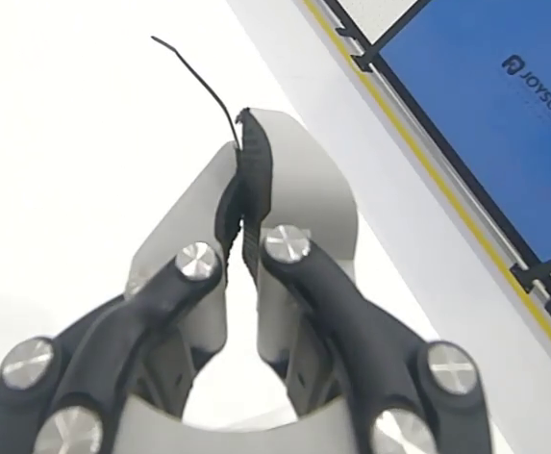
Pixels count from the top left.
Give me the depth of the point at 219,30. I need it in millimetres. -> The point at 219,30 sits about 507 millimeters away.
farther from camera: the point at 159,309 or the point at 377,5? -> the point at 377,5
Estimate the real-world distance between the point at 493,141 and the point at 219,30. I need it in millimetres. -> approx 1628 millimeters
